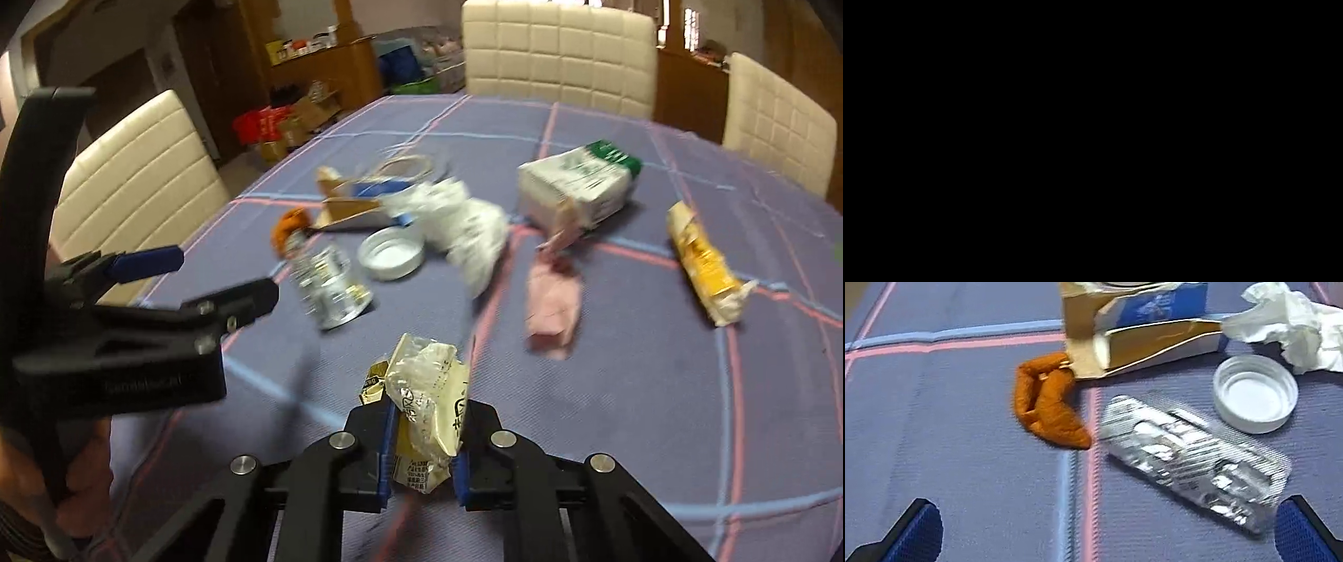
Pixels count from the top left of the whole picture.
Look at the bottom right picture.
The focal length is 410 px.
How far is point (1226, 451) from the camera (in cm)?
14.4
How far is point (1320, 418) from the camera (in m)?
0.176
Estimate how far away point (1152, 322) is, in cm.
18.8
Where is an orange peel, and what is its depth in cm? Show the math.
Location: (1046, 408)
Opposite edges: (1034, 358), (1060, 447)
Size in the image = √((1060 − 1034)² + (447 − 358)²) = 93 px
Physical size ≈ 4.2 cm
Distance = focal length × physical size ÷ size in the image = 410 × 4.2 ÷ 93 = 18.5 cm
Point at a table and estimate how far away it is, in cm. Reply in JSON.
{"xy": [977, 469], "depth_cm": 17.2}
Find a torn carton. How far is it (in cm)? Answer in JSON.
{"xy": [1134, 330], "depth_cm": 18.6}
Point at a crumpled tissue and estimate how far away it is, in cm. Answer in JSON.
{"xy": [1313, 336], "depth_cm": 17.3}
